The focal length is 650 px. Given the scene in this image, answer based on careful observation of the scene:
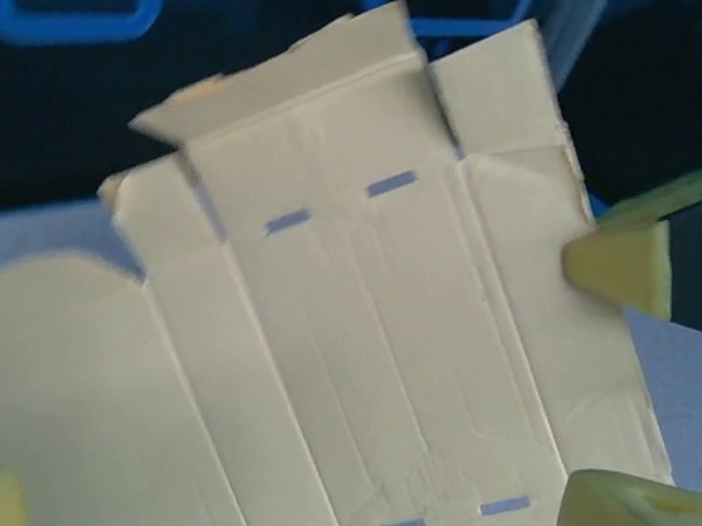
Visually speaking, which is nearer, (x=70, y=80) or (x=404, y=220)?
(x=404, y=220)

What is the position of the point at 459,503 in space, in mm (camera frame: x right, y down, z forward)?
(45, 101, 276)

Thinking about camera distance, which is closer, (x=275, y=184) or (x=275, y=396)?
(x=275, y=184)

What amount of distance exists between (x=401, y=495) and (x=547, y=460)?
61 mm

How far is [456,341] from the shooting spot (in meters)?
0.263

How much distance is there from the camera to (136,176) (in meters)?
0.245

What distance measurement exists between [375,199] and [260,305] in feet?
0.211

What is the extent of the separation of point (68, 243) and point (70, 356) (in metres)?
0.276

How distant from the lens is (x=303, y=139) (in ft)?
0.807

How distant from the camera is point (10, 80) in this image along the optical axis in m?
0.467

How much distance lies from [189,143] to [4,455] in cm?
15.8

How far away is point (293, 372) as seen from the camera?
271 mm

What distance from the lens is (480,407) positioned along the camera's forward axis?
0.880ft

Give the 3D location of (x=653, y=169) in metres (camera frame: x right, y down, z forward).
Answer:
(0.360, -0.112, 0.812)

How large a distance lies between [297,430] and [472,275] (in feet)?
0.325

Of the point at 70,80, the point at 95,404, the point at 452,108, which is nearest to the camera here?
the point at 452,108

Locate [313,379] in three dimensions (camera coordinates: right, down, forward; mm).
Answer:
(-16, 49, 271)

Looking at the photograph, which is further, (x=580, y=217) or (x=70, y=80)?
(x=70, y=80)

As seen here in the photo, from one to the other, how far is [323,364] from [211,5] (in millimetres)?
389

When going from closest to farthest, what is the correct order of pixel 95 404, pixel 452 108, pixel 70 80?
pixel 452 108 < pixel 95 404 < pixel 70 80

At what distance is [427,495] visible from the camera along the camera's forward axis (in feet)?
0.908

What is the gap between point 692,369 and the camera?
0.626 metres

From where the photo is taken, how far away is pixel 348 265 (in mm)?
260
